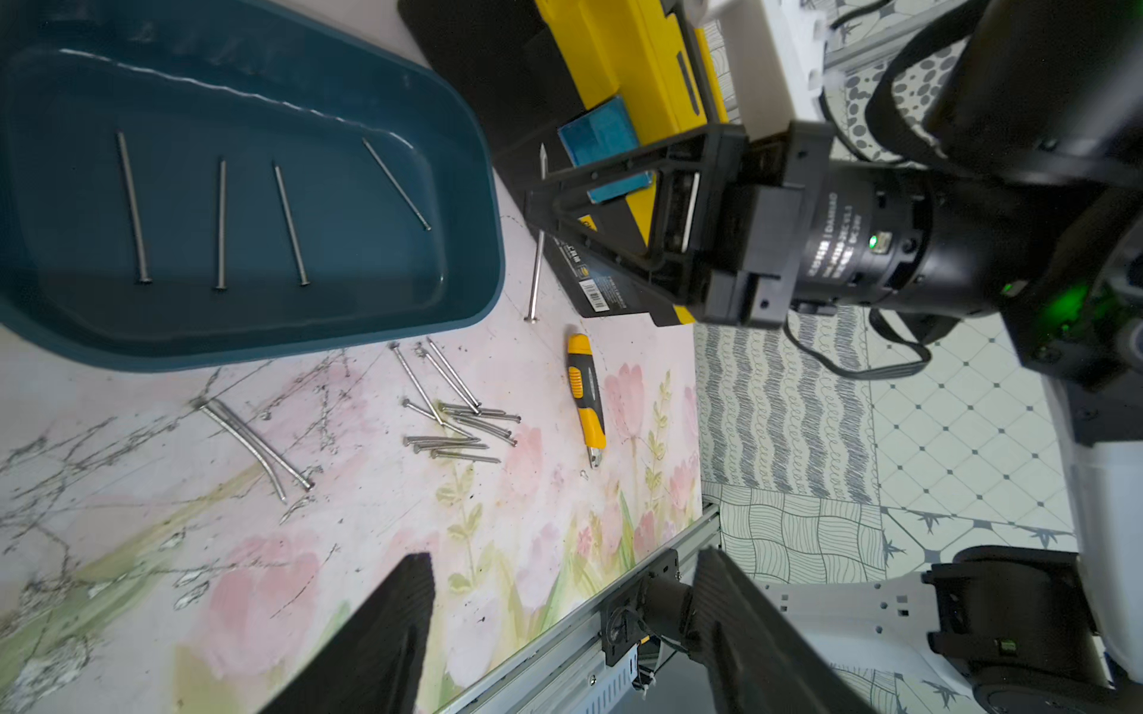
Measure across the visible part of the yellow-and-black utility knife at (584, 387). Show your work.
Real size: about 15.3 cm
Edges: (574, 335), (600, 461)
Size in the image = sqrt((600 - 574)^2 + (461 - 335)^2) = 129 px
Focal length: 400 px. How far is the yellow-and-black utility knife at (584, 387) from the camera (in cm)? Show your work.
Distance = focal length * real size / size in the image = 400 * 15.3 / 129 = 47.4 cm
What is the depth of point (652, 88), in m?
0.280
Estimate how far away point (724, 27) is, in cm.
16.0
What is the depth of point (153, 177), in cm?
21.0
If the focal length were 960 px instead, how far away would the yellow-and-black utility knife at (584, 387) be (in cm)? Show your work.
Distance = focal length * real size / size in the image = 960 * 15.3 / 129 = 113.9 cm
